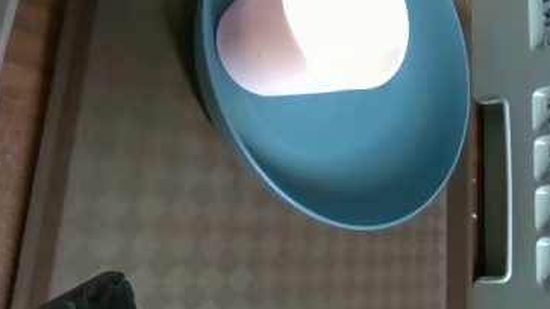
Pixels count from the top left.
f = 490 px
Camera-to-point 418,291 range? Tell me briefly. 0.355 meters.
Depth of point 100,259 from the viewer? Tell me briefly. Somewhere near 0.242 meters.
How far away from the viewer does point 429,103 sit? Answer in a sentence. I'd estimate 0.341 meters.
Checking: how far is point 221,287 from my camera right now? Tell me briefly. 0.273 meters or so.
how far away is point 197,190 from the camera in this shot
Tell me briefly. Somewhere near 0.270 meters.
